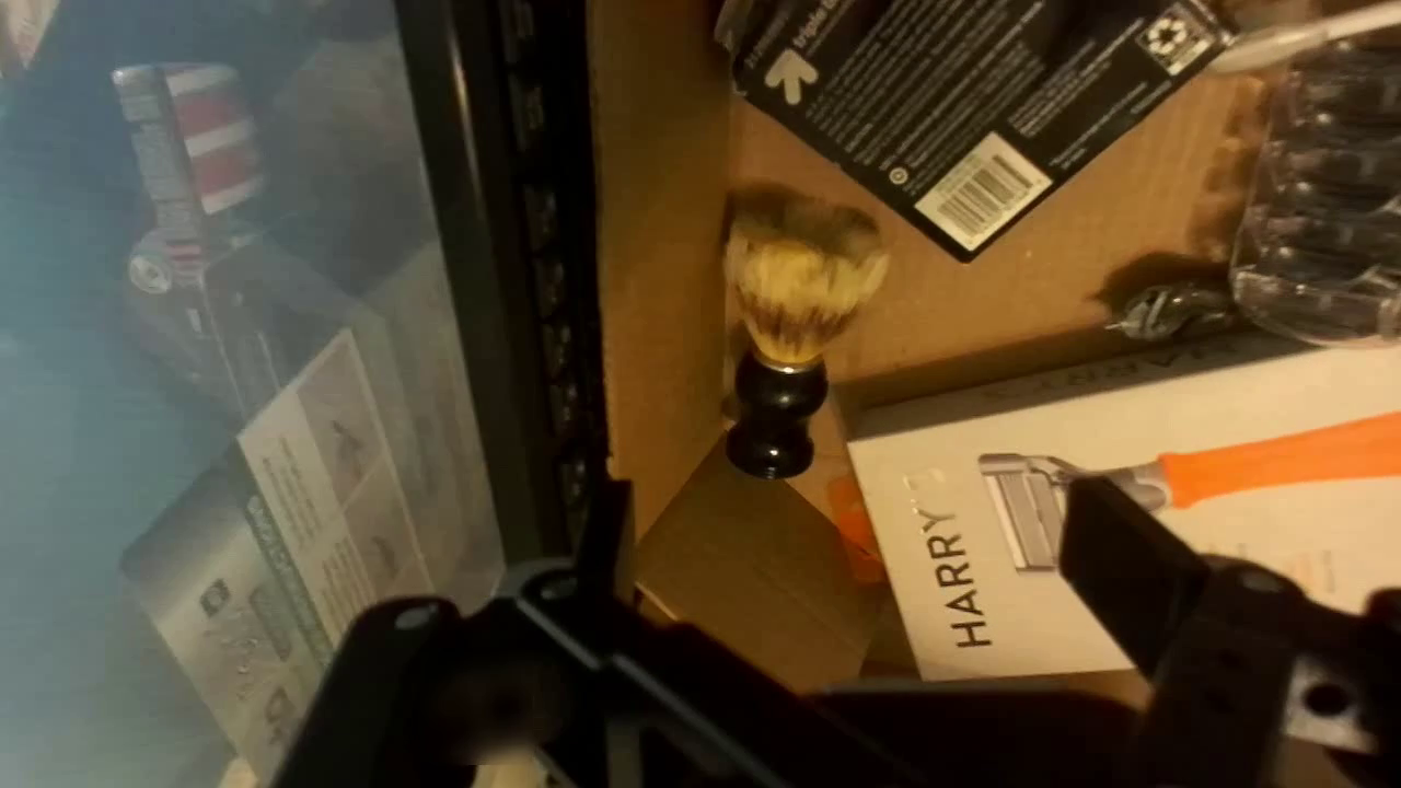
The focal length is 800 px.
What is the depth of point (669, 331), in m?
0.278
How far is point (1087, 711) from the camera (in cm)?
9.2
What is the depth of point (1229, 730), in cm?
7.9
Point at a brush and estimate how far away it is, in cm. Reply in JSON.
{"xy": [805, 250], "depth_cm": 26.9}
